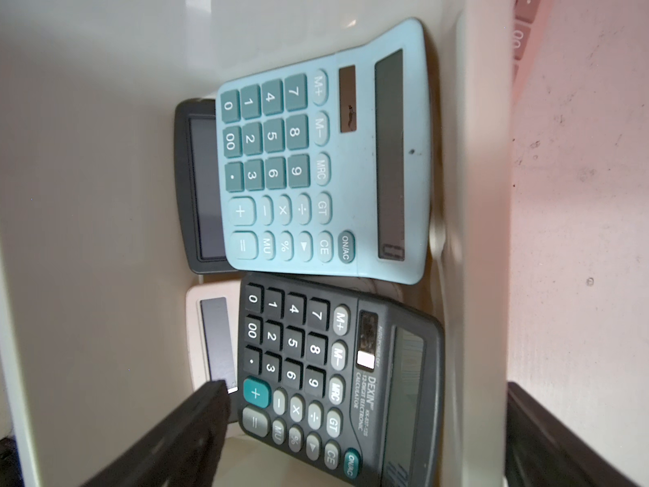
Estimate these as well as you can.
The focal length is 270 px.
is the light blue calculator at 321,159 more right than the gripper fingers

No

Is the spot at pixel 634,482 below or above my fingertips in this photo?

Below

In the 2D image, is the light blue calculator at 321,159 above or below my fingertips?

Above

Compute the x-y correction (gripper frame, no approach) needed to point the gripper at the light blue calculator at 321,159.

26 millimeters to the left and 58 millimeters up

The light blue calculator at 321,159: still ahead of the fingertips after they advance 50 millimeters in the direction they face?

Yes

